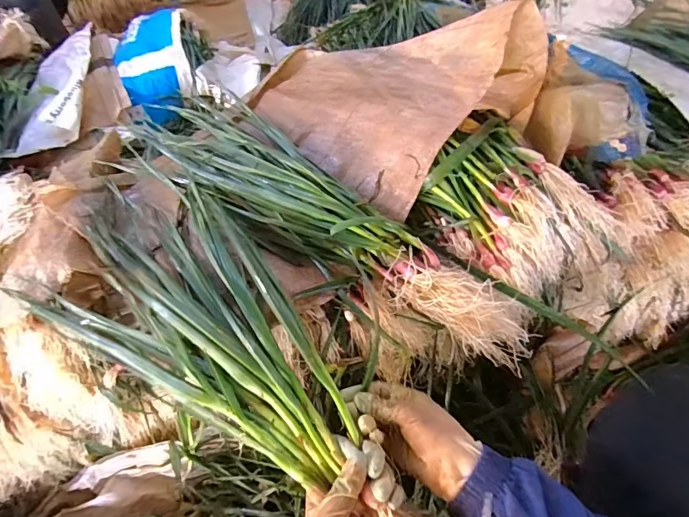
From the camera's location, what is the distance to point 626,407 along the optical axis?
0.468m

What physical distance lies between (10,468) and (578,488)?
806 mm

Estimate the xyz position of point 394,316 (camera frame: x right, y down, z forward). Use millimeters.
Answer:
(66, 77, 548)

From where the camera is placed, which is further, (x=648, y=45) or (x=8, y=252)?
(x=648, y=45)

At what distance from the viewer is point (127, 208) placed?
70.3cm

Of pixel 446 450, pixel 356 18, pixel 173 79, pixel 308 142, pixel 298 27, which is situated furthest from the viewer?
pixel 298 27

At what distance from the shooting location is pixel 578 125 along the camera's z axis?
1.959 feet

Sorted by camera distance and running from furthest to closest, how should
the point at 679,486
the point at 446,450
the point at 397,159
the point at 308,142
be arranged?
the point at 308,142, the point at 397,159, the point at 679,486, the point at 446,450

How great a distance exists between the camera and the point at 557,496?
0.345 meters

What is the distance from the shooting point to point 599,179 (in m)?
0.623

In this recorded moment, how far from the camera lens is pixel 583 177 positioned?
642 mm

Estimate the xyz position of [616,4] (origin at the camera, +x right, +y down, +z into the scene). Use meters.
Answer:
(0.771, -0.719, 1.178)

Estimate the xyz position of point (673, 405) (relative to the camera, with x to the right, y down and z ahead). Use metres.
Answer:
(0.344, 0.153, 0.434)

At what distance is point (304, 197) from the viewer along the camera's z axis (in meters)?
0.585

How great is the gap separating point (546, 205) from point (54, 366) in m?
0.687

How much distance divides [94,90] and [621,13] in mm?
1491

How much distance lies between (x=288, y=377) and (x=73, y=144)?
0.984 metres

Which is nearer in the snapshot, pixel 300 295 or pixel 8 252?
pixel 300 295

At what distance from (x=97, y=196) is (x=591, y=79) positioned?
0.804 metres

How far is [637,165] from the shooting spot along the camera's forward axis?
0.613m

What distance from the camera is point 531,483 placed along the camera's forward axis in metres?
0.348

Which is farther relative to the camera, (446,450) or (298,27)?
(298,27)

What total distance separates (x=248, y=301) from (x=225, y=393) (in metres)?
0.103
